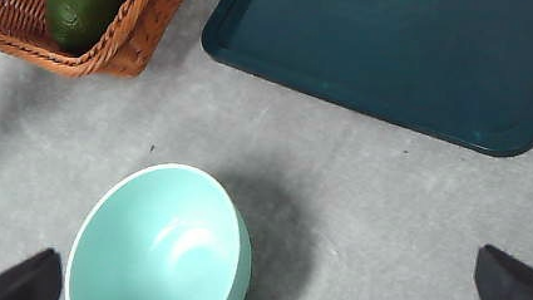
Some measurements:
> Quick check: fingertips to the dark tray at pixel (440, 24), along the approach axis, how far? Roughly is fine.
The dark tray at pixel (440, 24) is 27 centimeters ahead.
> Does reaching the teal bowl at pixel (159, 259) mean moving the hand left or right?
From what I can see, left.
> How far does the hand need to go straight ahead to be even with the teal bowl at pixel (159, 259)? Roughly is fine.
22 centimeters forward.
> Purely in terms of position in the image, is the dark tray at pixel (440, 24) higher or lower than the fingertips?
The dark tray at pixel (440, 24) is higher in the image.
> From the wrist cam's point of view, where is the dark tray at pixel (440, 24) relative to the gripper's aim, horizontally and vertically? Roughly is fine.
You'd go 11 centimeters to the right and 0 centimeters up.
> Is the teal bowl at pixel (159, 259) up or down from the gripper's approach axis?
In the tool frame, the vertical direction toward the teal bowl at pixel (159, 259) is down.
